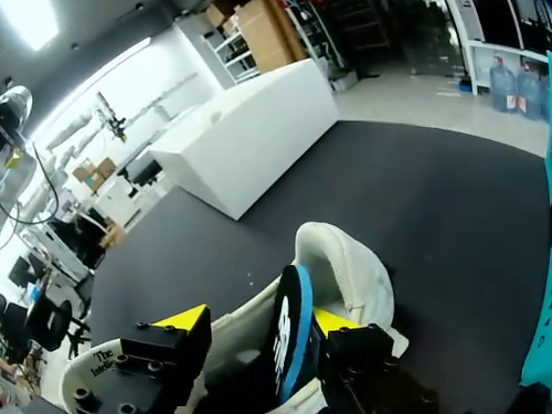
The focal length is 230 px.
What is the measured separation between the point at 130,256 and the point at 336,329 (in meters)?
0.547

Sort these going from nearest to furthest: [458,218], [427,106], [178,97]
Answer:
1. [458,218]
2. [427,106]
3. [178,97]

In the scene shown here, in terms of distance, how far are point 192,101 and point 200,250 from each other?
4621 millimetres

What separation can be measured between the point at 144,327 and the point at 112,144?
436.2 centimetres

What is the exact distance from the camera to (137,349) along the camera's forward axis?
0.194 feet

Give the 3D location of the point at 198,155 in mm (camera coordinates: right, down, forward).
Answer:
(-103, -71, 295)

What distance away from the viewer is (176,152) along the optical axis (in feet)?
0.960

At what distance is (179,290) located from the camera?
307mm

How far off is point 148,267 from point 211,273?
187 millimetres

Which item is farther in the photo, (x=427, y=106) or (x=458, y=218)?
(x=427, y=106)

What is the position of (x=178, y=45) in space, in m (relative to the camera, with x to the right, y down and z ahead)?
(-1.907, -3.380, 3.664)

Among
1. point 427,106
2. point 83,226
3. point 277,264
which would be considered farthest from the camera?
point 83,226

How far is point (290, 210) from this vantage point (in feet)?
1.066

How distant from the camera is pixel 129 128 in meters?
3.296

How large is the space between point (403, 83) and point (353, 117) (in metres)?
1.046

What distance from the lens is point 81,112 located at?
1019mm

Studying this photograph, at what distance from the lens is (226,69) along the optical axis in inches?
168.32

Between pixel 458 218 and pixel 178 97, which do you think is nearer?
pixel 458 218

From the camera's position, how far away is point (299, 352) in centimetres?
8.1

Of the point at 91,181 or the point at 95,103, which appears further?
the point at 91,181

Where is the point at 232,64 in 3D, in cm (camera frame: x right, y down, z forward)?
(-85.4, -302.4, 421.7)

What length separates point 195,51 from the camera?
153.50 inches

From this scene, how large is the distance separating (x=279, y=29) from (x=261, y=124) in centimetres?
313.2
